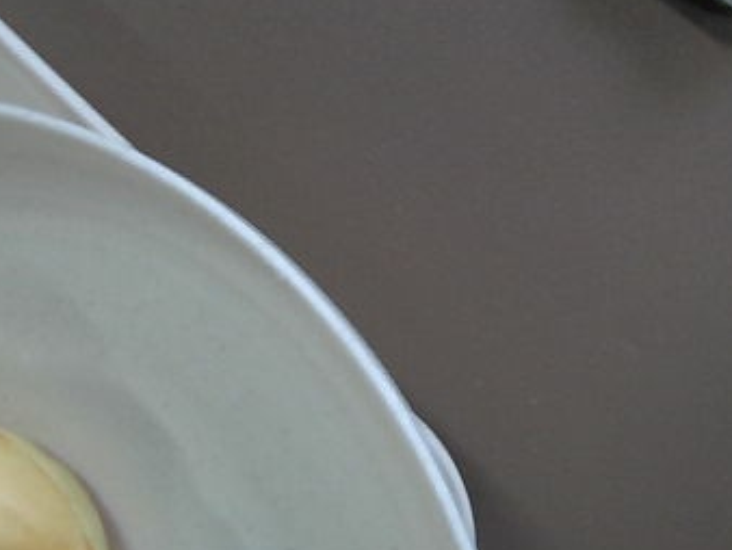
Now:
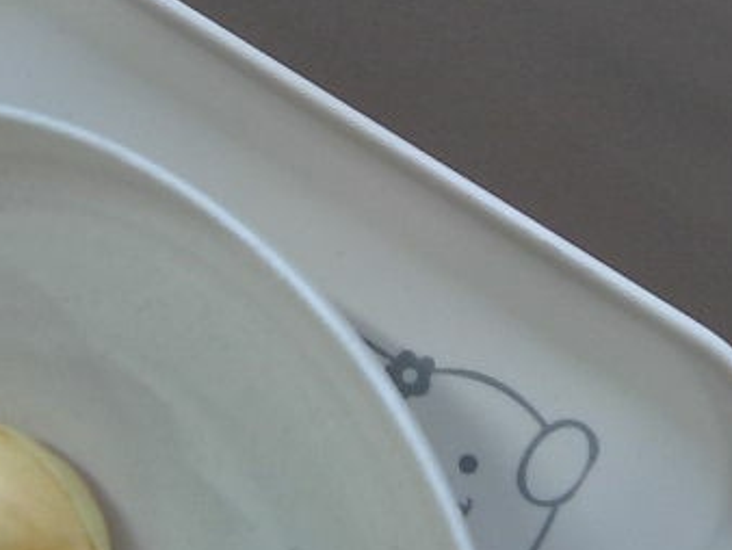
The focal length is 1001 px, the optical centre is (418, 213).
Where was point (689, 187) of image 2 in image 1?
[430, 282]
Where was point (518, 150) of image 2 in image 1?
[302, 221]
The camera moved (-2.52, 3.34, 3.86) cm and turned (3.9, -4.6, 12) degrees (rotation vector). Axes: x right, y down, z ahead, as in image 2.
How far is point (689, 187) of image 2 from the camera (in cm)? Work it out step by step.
Same point in image 1: (430, 282)
Lens distortion: small
With the camera's turn undone = (430, 282) rotated by (-3.9, 4.6, -12) degrees = (532, 338)
Shift in x = 532 − 689 = -157 px
Pixels from centre = 532 − 418 = 114 px
Depth = (focal length × move right − pixels from centre × move ahead) ÷ shift = (1001 × (-2.52) − 114 × 3.86) ÷ (-157) = (-2522.52 − 440.04) ÷ (-157) = -2962.56 ÷ (-157) = 18.9 cm
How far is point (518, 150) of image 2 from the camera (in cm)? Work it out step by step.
Same point in image 1: (302, 221)
Lens distortion: small
With the camera's turn undone = (302, 221) rotated by (-3.9, 4.6, -12) degrees = (393, 304)
Shift in y = 304 − 150 = 154 px
Pixels from centre = 304 − 213 = 91 px
Depth = (focal length × move down − pixels from centre × move ahead) ÷ shift = (1001 × 3.34 − 91 × 3.86) ÷ 154 = (3343.34 − 351.26) ÷ 154 = 2992.08 ÷ 154 = 19.4 cm
